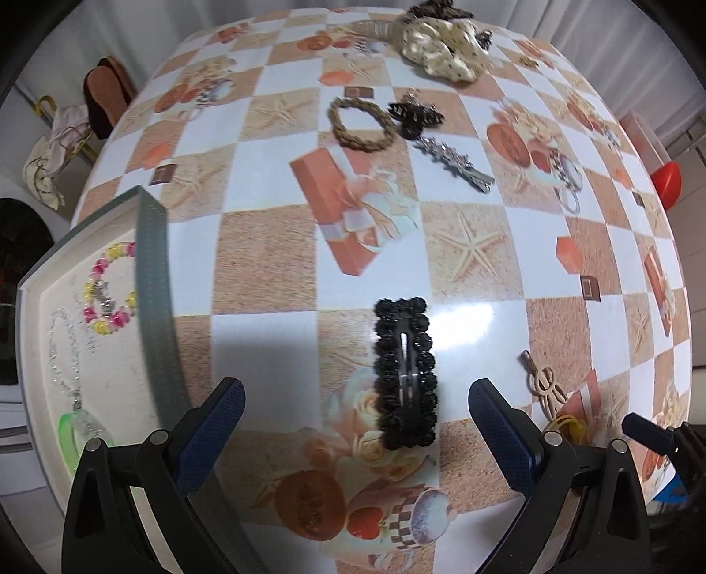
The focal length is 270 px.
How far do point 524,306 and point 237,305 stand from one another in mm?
175

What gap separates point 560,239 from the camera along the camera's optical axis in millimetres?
160

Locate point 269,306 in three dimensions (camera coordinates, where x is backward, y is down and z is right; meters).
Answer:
(-0.147, 0.003, -0.048)

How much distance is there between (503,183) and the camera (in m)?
0.168

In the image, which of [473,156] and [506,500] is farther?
[473,156]

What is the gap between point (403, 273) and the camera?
0.499 feet

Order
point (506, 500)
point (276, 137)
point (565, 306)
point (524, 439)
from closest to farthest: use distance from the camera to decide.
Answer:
point (524, 439)
point (506, 500)
point (565, 306)
point (276, 137)

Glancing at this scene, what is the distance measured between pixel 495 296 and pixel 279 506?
0.182 metres

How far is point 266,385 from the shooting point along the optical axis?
13.8cm

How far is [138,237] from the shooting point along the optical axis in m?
0.117

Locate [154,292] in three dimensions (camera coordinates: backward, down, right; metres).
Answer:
(-0.128, -0.005, -0.118)

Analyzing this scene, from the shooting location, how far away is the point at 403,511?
123 millimetres

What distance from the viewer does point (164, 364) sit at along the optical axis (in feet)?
0.402

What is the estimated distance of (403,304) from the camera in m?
0.146

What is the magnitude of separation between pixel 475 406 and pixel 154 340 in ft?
0.534

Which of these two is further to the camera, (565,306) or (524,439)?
(565,306)

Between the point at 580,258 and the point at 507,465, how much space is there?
17.9cm

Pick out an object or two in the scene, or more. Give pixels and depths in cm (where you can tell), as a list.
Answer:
- checked tablecloth (264,260): 15.2 cm
- pink-yellow bead bracelet (108,287)
- clear bead bracelet (61,353)
- green bangle (73,435)
- tray (152,282): 12.7 cm
